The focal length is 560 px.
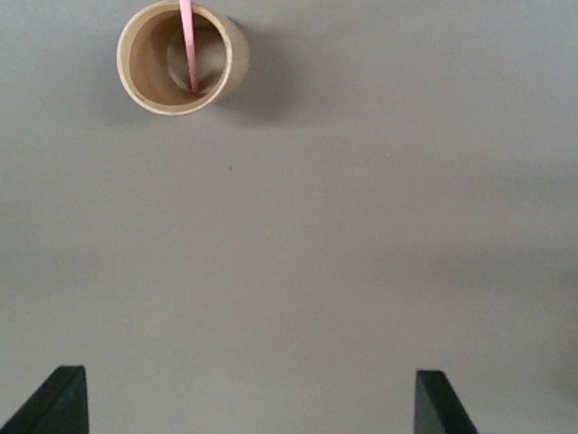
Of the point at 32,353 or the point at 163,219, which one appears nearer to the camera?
the point at 163,219

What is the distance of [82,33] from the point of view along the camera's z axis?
510 millimetres

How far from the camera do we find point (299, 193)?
0.548m

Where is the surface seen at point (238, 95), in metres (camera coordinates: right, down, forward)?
(-0.048, -0.115, 0.522)

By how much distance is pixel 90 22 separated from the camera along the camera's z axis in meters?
0.506

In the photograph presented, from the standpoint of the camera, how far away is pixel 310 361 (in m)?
0.605

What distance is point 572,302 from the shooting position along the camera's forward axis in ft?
1.873

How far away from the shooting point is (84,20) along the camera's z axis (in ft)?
1.660

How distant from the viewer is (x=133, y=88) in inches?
15.63

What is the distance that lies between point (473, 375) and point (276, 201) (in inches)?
11.13

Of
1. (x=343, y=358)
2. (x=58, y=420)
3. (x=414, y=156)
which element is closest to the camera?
(x=58, y=420)

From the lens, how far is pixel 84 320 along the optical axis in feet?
1.972

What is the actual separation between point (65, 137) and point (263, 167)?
0.640 ft

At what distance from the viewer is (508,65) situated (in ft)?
1.647

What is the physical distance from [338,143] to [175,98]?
0.162 m

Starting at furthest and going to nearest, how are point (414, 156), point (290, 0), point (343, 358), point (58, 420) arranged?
point (343, 358) > point (414, 156) > point (290, 0) > point (58, 420)

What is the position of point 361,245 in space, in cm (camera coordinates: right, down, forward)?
(7.2, 2.8, 56.2)

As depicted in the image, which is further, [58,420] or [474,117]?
[474,117]

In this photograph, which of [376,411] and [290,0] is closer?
[290,0]

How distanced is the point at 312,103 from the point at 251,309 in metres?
0.222

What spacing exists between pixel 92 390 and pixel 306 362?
238 mm

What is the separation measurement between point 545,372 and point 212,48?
47.6 cm

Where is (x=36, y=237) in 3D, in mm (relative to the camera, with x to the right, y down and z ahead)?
(-259, 20, 574)
